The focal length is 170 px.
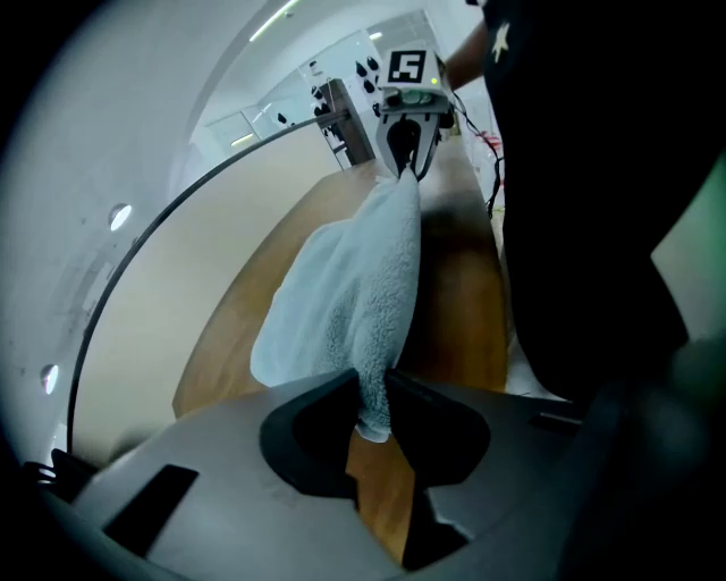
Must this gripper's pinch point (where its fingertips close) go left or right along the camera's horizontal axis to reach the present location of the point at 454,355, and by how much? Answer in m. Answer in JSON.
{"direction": "right", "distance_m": 0.069}

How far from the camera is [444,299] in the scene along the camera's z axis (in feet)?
0.555

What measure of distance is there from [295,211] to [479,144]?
163.9 cm

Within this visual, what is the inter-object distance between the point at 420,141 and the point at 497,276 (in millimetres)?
208

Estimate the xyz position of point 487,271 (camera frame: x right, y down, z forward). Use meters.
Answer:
(0.132, -0.018, 0.165)

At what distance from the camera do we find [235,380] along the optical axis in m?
0.212

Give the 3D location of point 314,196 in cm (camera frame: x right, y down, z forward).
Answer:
(-18.7, -33.0, 56.0)

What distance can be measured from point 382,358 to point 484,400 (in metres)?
0.063

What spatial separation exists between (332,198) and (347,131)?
1020 mm

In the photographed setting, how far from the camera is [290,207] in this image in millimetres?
590

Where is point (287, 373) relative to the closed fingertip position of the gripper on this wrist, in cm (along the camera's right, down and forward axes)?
(-9.4, 4.0, 5.6)

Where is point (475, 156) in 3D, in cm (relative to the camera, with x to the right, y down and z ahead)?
(99.1, -120.6, 116.9)

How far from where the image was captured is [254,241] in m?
0.483

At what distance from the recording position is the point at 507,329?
0.423 feet

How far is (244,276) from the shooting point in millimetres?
411

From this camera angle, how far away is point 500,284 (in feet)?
0.498

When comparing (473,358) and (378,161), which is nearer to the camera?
(473,358)

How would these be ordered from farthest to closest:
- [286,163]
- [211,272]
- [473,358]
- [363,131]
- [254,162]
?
[363,131], [286,163], [254,162], [211,272], [473,358]

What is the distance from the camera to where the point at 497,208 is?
46.32 inches

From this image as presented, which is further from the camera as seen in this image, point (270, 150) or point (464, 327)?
point (270, 150)

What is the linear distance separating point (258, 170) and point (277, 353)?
60.6cm

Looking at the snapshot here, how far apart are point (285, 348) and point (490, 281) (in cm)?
24.3

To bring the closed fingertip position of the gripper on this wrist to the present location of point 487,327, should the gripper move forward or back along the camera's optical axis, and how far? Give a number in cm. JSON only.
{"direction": "forward", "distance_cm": 2.6}

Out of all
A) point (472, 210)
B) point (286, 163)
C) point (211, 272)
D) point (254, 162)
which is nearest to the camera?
point (472, 210)

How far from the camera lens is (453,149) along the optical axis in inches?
15.59

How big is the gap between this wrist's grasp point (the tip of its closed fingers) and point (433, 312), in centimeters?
8.7

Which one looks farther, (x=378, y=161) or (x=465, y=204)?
(x=378, y=161)
